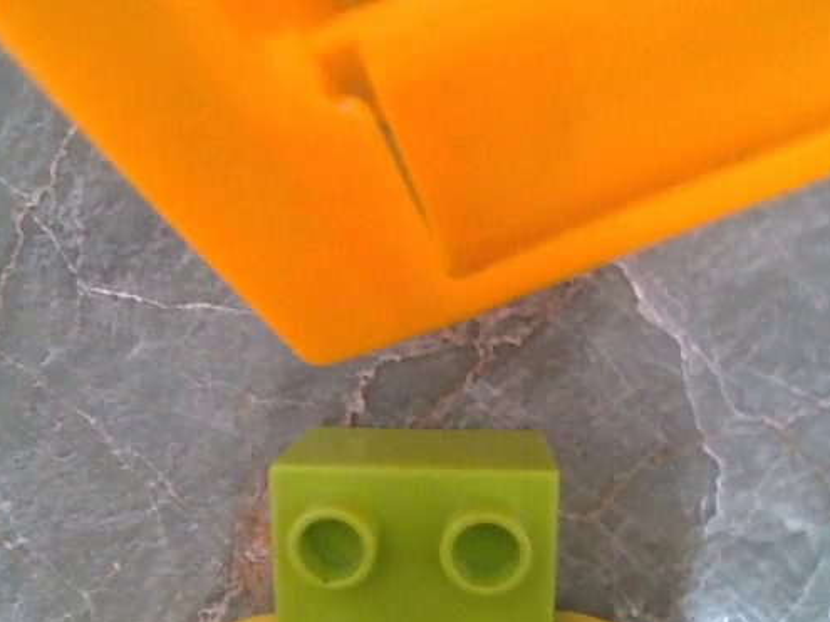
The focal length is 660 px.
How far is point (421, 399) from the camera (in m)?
0.088
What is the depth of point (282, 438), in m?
0.091
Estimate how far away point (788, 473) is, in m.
0.086
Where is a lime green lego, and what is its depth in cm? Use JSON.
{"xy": [416, 572], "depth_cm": 7.2}
